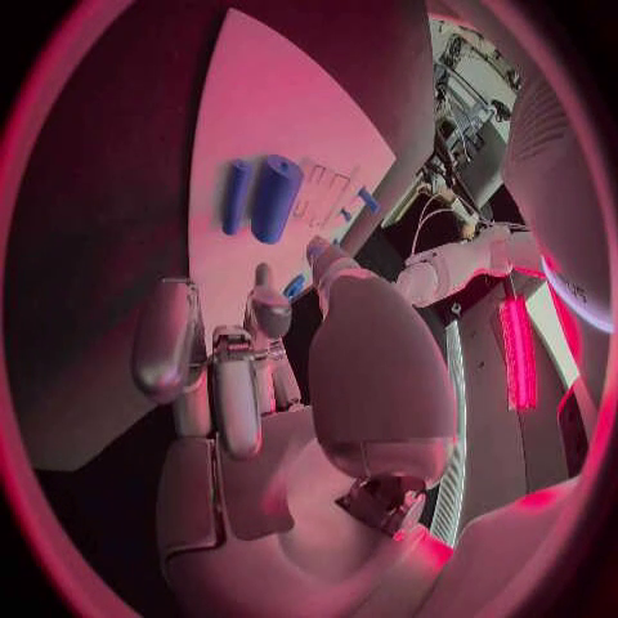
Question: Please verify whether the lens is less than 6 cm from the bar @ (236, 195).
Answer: no

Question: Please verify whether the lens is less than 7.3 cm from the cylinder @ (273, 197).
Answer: no

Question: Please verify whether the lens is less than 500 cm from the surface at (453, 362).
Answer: yes

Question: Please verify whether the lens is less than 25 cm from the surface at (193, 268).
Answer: yes

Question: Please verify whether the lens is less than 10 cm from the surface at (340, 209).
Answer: no

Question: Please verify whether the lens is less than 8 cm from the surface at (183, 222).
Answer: no

